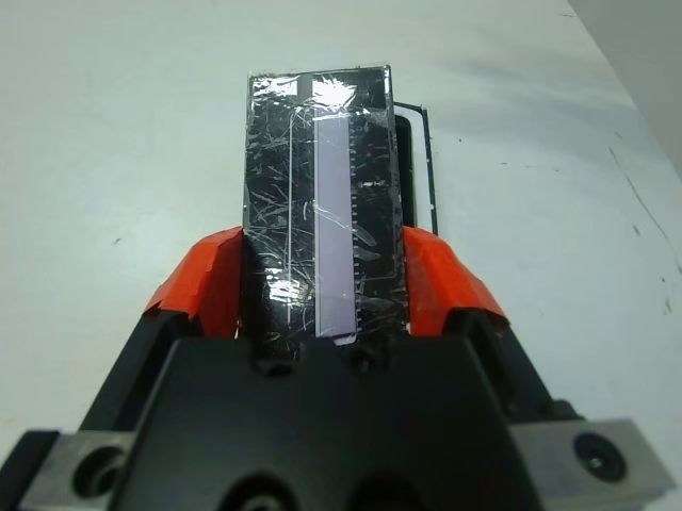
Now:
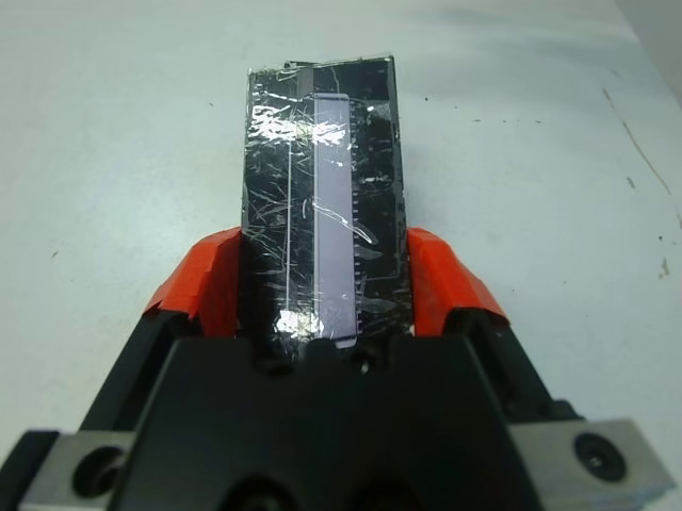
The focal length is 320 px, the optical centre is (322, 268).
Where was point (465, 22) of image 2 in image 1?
[485, 81]
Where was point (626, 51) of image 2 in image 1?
[627, 117]
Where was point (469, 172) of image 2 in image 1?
[491, 206]
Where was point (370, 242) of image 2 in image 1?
moved
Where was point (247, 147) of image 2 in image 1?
moved
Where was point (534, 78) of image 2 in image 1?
[546, 132]
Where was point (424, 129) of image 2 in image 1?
[451, 165]
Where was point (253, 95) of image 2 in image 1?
moved
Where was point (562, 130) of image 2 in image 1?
[571, 178]
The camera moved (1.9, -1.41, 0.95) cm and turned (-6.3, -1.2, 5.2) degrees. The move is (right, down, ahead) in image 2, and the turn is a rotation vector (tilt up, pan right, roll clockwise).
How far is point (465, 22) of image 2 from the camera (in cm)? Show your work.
Match in image 1: (485, 81)
Lens distortion: small
Without the rotation = (485, 81) rotated by (6.3, 1.2, -5.2) degrees = (486, 12)
Shift in x = 486 − 465 = 21 px
Pixels from centre = 486 − 322 = 164 px
Depth = (focal length × move right − pixels from centre × move ahead) ÷ shift = (320 × 1.9 − 164 × 0.95) ÷ 21 = (608 − 155.8) ÷ 21 = 452.2 ÷ 21 = 21.5 cm
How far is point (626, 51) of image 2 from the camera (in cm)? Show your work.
Match in image 1: (627, 117)
Lens distortion: too large to triangulate
Estimated depth ≈ 22.6 cm
